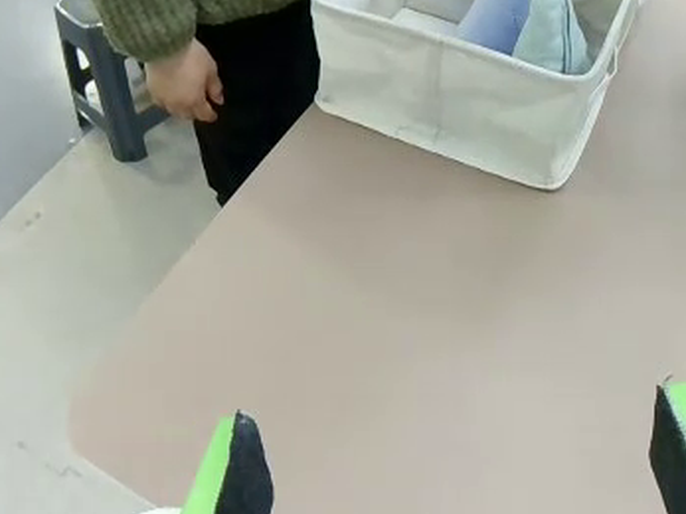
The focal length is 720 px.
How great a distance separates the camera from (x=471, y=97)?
63.3 centimetres

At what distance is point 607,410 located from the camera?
54.6 cm

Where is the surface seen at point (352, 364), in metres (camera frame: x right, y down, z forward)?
(0.008, 0.087, 0.577)

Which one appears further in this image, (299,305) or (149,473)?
(299,305)

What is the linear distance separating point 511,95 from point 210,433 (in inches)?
15.04

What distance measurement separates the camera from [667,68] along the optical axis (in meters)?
0.788

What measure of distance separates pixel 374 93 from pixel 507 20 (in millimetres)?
149

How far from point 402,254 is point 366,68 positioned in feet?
0.604

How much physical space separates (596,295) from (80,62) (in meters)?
1.664

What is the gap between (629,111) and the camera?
74.3 centimetres

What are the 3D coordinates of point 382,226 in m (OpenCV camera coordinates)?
(0.036, -0.028, 0.656)

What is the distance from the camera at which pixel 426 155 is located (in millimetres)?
706

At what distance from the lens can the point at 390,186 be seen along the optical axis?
68.4cm

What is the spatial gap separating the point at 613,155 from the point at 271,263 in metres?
0.369

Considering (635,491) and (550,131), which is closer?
(635,491)

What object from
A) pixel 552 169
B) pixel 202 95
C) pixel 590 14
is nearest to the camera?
pixel 552 169

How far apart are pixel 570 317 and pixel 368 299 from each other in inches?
6.89

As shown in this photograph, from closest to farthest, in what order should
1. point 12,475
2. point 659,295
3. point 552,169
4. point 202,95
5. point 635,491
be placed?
point 635,491, point 659,295, point 552,169, point 202,95, point 12,475

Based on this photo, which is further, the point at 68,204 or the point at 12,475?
the point at 68,204

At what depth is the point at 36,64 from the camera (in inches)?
86.11

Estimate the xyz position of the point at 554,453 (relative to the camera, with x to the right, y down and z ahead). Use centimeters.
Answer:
(16.2, 15.4, 52.7)

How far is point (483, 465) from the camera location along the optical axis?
0.523 m

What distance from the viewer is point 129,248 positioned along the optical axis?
1.745m
